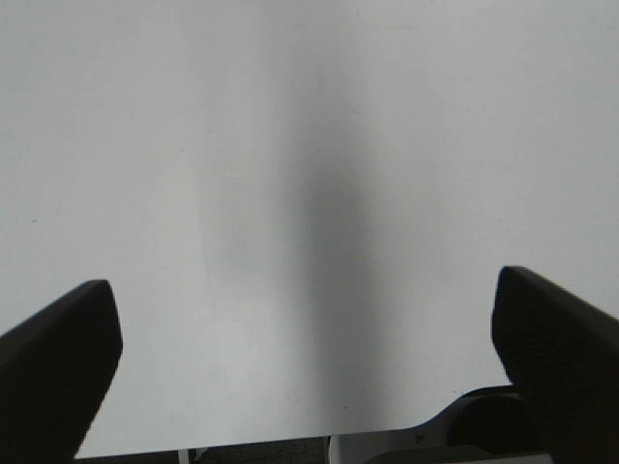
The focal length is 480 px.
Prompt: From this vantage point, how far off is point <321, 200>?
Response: 13.3 in or so.

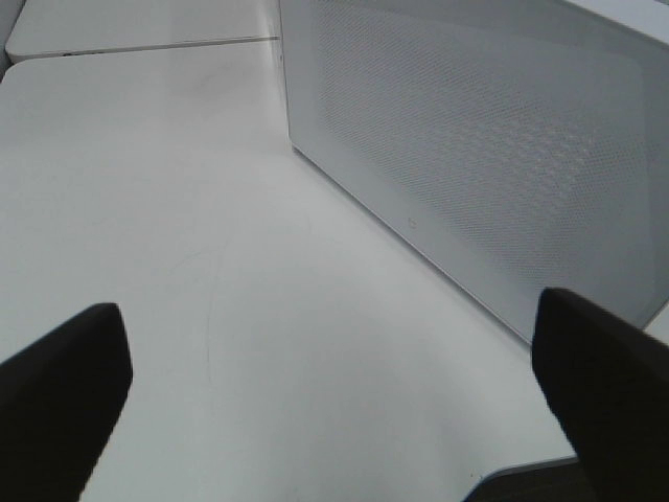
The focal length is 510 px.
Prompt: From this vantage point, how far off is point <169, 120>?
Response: 22.8 in or so.

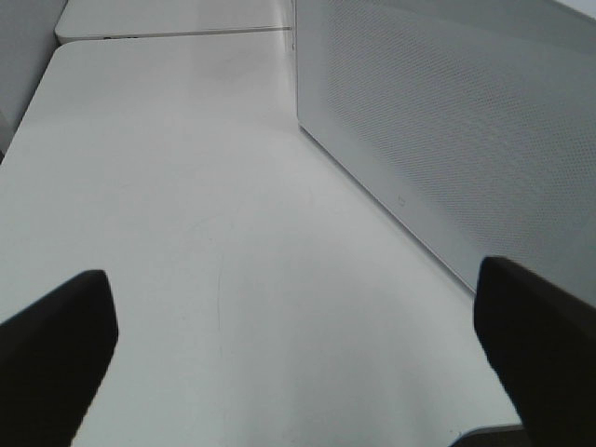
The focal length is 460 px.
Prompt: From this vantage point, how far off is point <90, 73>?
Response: 25.6 in or so.

